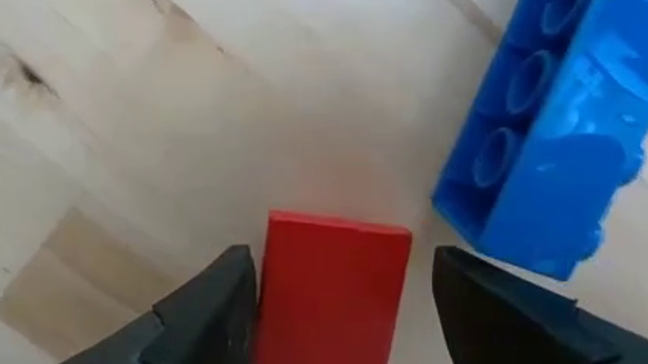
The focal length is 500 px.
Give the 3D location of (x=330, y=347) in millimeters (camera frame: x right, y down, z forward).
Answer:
(1, 37, 111)

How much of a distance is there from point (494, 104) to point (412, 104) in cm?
1.8

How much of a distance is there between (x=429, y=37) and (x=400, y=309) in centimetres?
6.8

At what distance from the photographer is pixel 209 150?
11.6 cm

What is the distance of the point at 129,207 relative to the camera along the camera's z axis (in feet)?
0.391

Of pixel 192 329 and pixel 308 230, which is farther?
pixel 308 230

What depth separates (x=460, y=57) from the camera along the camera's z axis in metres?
0.114

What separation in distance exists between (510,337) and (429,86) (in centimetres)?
6.1

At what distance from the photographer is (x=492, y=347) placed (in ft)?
0.264

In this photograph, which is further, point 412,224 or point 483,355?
point 412,224

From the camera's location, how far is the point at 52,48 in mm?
108

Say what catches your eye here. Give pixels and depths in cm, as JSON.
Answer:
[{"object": "long blue block", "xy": [589, 87], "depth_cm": 8.6}, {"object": "small red block", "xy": [330, 299], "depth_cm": 10.9}]

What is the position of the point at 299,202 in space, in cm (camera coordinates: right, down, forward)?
(-0.6, 0.5, 12.1)

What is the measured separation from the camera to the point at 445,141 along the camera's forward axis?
0.119m

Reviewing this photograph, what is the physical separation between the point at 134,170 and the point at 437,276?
7.3 cm

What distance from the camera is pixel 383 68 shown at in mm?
114

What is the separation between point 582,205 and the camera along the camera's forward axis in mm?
91
